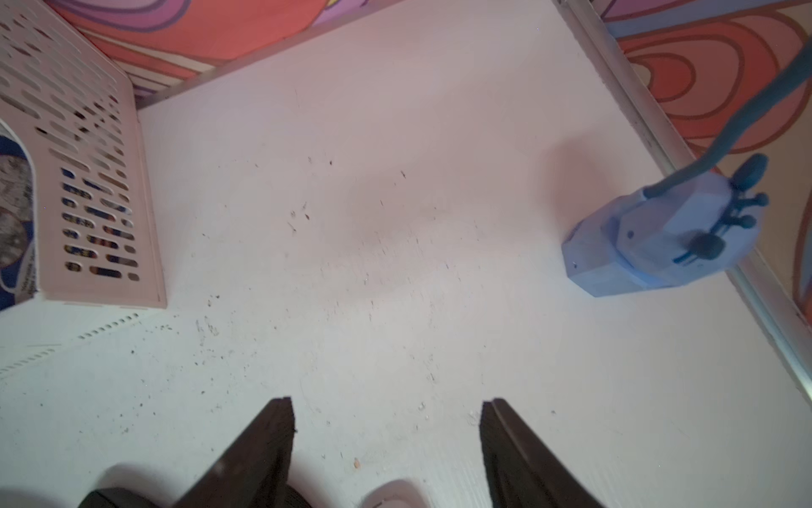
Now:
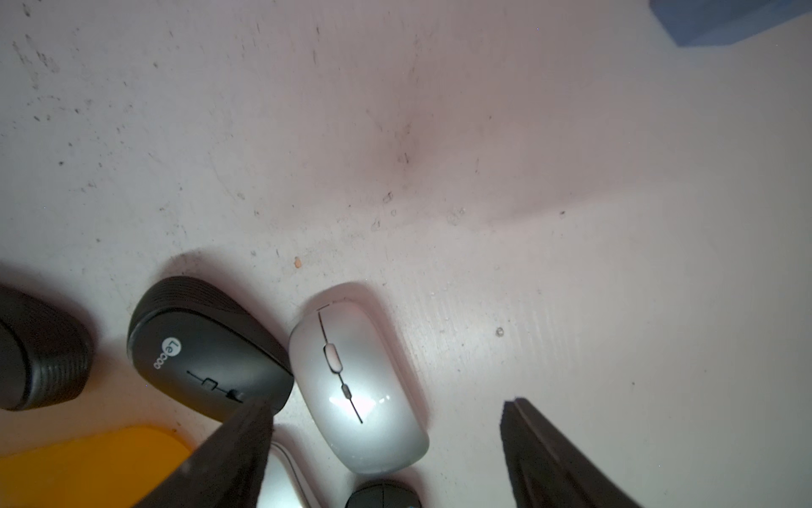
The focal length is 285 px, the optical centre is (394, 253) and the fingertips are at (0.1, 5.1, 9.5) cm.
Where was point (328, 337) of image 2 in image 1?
out of view
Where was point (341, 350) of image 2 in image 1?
out of view
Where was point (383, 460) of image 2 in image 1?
out of view
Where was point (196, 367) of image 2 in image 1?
out of view
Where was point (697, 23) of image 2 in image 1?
[594, 284]
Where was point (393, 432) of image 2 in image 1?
out of view
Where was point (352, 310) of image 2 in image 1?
[401, 505]
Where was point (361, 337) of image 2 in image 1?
out of view
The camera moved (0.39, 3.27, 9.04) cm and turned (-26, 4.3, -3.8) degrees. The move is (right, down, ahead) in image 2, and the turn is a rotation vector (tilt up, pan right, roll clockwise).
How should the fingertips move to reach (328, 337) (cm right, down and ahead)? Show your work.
Match in image 1: out of view, so can't triangulate
Depth by eye: about 16.4 cm
Right of the camera: about -3.8 cm
Down from the camera: about 4.5 cm
From the fingertips = (right, down, depth) - fingertips = (-3.8, 4.5, 16.4) - (0.1, 5.1, 9.5) = (-3.9, -0.6, 6.9) cm
If I closed now, would that point be between the fingertips? no
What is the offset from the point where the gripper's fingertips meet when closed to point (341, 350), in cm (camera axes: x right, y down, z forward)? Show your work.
Match in image 1: out of view, so can't triangulate
Depth by eye: about 16.3 cm
Right of the camera: about -3.0 cm
Down from the camera: about 5.2 cm
From the fingertips = (right, down, depth) - fingertips = (-3.0, 5.2, 16.3) - (0.1, 5.1, 9.5) = (-3.1, 0.1, 6.8) cm
If I closed now, would that point be between the fingertips? no
